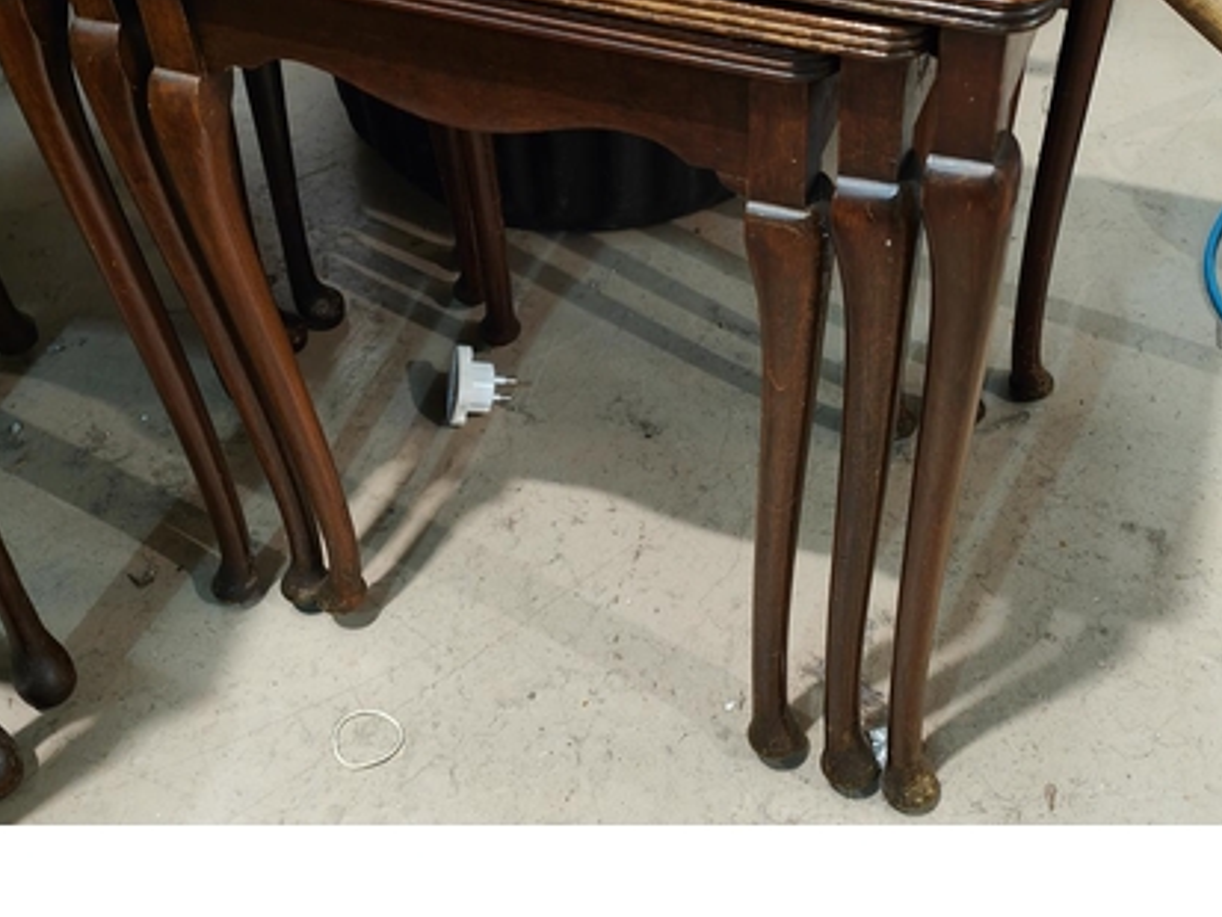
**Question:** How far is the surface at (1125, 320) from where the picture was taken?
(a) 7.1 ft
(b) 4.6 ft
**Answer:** (b)

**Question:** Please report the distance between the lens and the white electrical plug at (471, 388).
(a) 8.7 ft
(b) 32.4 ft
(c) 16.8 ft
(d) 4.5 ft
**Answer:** (d)

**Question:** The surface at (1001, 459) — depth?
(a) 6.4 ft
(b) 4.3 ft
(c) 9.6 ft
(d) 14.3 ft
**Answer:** (b)

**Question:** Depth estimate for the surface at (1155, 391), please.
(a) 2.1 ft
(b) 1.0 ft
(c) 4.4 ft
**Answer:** (c)

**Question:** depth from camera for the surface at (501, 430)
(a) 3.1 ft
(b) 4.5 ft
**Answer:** (b)

